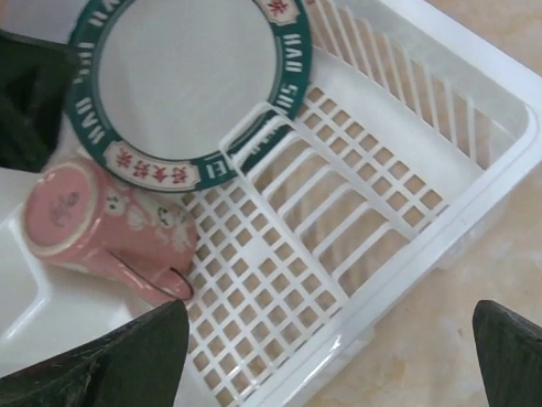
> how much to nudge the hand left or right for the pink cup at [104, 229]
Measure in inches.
Roughly 6.8 inches to the left.
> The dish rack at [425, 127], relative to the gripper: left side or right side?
My answer: right.
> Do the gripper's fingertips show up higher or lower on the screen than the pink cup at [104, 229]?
The gripper's fingertips are lower in the picture.
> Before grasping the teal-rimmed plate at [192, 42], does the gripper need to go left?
yes
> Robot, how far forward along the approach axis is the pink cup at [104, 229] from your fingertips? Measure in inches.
6.0 inches forward.
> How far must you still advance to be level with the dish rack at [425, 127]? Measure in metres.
Looks like 0.245 metres.
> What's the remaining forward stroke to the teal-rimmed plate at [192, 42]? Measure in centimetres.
27.0 centimetres in the pointing direction.
